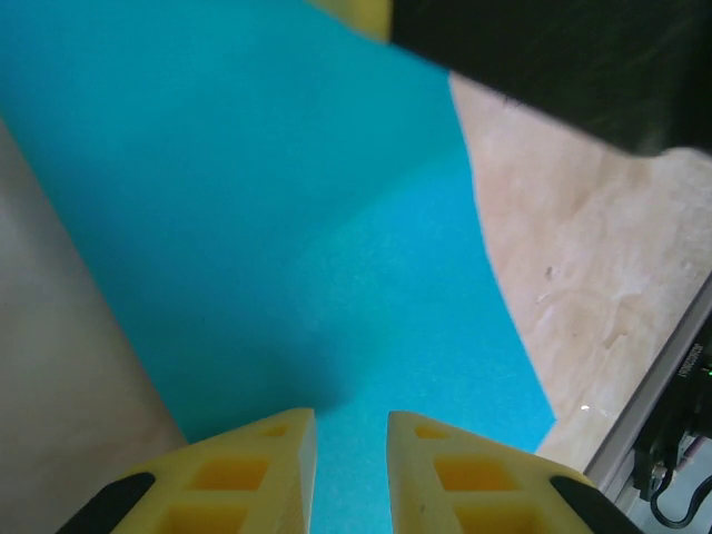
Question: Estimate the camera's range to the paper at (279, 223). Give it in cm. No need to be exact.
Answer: 9 centimetres

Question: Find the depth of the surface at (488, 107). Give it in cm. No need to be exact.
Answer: 12 centimetres

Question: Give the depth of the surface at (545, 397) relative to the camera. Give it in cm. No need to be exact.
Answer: 19 centimetres

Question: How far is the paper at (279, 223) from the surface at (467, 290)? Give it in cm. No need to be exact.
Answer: 7 centimetres

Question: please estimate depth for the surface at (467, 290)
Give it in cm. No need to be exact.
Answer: 14 centimetres

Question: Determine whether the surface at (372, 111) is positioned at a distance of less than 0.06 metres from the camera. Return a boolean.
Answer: false

